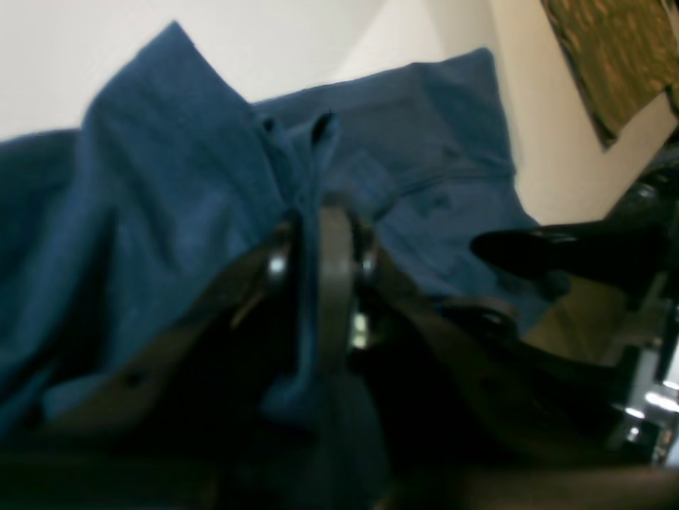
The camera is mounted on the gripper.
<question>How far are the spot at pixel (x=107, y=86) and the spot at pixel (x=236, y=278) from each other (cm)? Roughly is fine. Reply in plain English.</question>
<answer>Roughly 11 cm.</answer>
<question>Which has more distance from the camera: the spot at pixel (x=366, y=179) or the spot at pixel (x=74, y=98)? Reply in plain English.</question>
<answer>Looks like the spot at pixel (x=366, y=179).</answer>
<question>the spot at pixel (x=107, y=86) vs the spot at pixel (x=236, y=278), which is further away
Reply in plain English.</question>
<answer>the spot at pixel (x=107, y=86)</answer>
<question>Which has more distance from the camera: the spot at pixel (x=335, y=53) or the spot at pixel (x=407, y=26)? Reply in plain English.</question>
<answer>I'd go with the spot at pixel (x=407, y=26).</answer>
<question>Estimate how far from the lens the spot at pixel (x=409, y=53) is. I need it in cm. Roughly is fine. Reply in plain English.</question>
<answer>It's 26 cm away.</answer>
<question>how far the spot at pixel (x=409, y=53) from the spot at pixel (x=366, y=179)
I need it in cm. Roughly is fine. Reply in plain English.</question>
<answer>Roughly 11 cm.</answer>
